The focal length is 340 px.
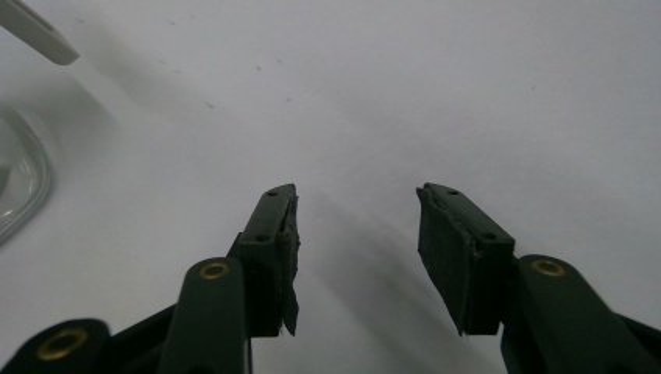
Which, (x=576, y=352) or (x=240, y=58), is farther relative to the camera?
(x=240, y=58)

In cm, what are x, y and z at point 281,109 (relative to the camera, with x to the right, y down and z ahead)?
(-2.1, -3.3, 14.7)

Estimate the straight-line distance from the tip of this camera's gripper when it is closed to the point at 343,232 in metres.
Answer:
0.02

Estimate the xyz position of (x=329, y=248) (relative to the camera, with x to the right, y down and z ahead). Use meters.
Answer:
(0.000, 0.023, 0.126)

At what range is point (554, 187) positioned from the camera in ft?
0.43

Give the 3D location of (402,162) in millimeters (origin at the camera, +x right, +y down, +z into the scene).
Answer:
(29, -10, 136)

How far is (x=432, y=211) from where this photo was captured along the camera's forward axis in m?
0.09

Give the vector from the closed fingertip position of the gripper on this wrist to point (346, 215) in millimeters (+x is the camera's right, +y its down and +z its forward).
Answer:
(-2, 5, 18)

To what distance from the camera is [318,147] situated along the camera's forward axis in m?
0.14

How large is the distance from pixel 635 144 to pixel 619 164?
0.01 meters

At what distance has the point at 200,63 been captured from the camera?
0.16 m

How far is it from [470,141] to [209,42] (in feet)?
0.42

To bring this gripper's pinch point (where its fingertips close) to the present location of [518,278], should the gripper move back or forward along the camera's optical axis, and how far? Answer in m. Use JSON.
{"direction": "back", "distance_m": 0.047}

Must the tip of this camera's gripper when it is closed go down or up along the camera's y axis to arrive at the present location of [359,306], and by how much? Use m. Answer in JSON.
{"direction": "down", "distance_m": 0.035}

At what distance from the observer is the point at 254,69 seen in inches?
6.11

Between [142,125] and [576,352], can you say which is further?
[142,125]

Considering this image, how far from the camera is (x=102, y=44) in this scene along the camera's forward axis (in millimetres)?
165

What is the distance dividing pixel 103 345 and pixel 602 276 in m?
0.15

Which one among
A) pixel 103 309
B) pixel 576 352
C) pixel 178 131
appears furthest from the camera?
pixel 178 131

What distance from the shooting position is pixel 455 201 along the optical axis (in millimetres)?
86

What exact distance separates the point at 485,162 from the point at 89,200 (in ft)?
0.53

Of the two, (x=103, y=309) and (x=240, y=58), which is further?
(x=240, y=58)

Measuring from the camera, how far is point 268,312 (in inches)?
2.82

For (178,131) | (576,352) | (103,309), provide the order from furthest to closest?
(178,131) > (103,309) > (576,352)

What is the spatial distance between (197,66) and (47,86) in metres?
0.07

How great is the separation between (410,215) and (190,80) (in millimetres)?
115

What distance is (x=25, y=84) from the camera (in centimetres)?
16.1
